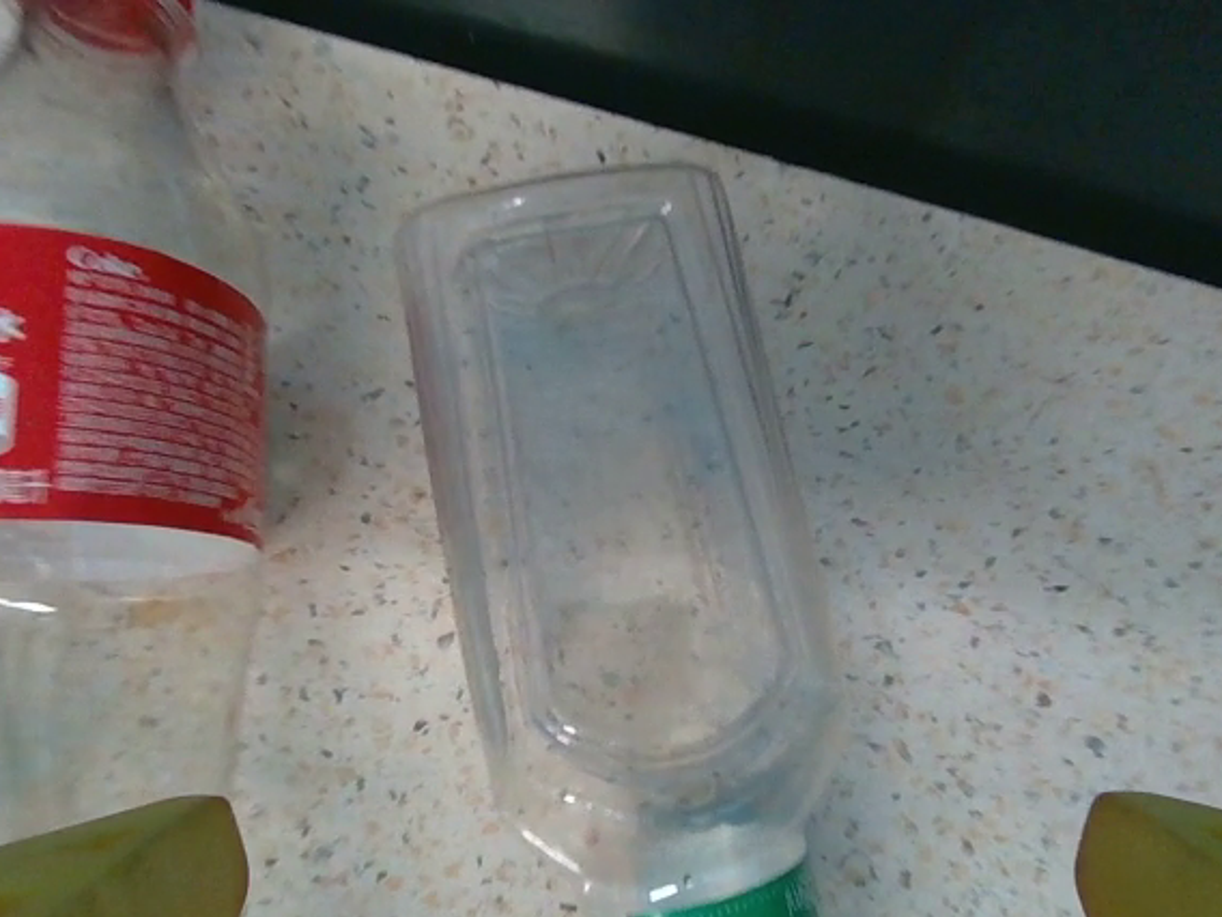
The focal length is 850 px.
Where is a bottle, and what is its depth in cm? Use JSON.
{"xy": [640, 597], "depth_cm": 18.0}
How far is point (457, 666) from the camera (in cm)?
17.4
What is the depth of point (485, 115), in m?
0.202
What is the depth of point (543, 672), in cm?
17.5
